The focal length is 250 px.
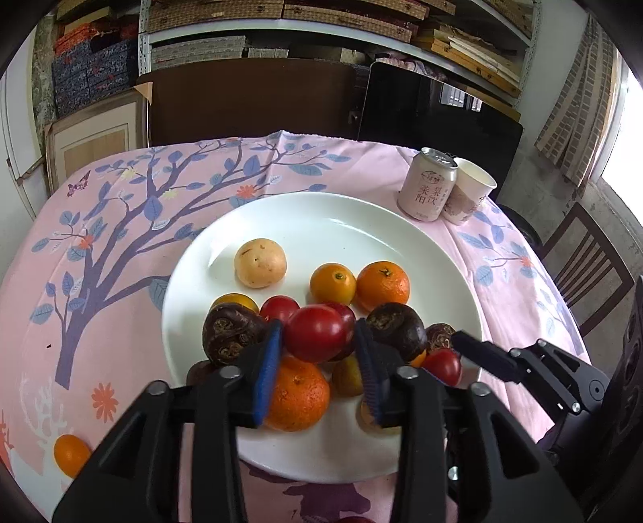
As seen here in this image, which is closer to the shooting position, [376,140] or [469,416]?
[469,416]

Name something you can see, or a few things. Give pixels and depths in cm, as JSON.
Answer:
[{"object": "glossy red tomato", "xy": [318, 338], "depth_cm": 10.9}, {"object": "round white plate", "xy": [421, 249], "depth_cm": 24.1}]

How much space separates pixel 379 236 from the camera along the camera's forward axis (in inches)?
10.16

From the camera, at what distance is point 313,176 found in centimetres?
34.1

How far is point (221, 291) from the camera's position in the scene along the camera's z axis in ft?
0.64

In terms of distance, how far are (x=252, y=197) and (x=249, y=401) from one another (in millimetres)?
269

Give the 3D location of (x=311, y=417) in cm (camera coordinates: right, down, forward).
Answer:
(-0.4, 8.2, 11.6)

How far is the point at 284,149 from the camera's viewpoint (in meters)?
0.39

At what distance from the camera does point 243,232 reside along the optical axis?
0.23 metres

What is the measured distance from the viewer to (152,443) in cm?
4.2

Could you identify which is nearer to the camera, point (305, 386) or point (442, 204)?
point (305, 386)

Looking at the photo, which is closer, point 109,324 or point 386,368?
point 386,368

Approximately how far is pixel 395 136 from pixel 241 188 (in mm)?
853

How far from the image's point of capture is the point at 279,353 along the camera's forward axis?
0.12 m

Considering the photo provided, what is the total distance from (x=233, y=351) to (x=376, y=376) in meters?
0.08

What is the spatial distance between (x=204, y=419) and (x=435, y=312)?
0.688 feet

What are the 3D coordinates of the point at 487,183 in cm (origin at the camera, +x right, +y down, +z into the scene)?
(24.5, -11.8, 28.1)

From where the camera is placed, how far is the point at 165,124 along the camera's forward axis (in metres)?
0.74
